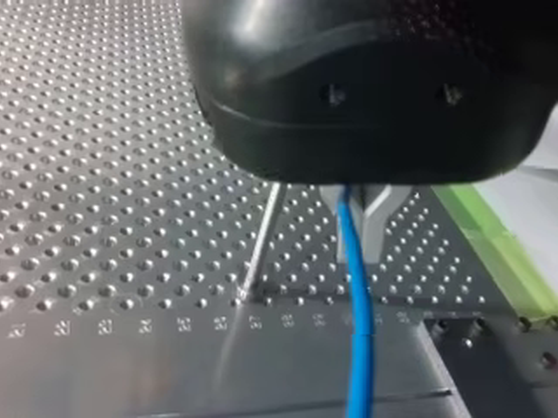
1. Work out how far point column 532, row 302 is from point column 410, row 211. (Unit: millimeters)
Straight line: 118 millimeters.
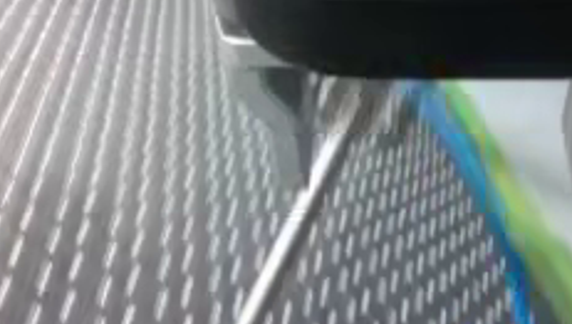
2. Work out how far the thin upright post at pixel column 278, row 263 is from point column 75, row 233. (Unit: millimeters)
Straight line: 104 millimeters.
